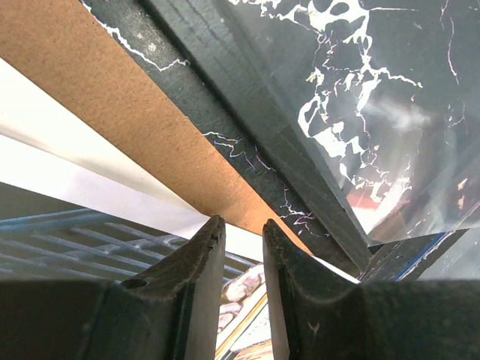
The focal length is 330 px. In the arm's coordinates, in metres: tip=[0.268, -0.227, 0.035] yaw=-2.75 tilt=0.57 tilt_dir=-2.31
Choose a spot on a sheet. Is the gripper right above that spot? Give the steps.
Sheet: pixel (11, 127)
Spot straight below the gripper: (226, 202)
Offset right in the image ≈ -0.071 m
Offset up in the image ≈ 0.059 m
Image right, in the arm's axes = (cos(yaw), sin(yaw)) = (cos(-2.75), sin(-2.75)) = (-0.924, -0.382)
Image up, in the arm's axes = (-sin(yaw), cos(yaw)) = (0.382, -0.924)
Move = offset right · image right + offset up · image up = -0.071 · (-0.924, -0.382) + 0.059 · (0.382, -0.924) = (0.088, -0.027) m
Target = tip + move = (0.268, -0.227) + (0.088, -0.027) = (0.356, -0.254) m
Distance to move = √(0.088² + (-0.027)²) = 0.092 m
Lined up (within 0.02 m)? 0.092 ≥ 0.02, so no
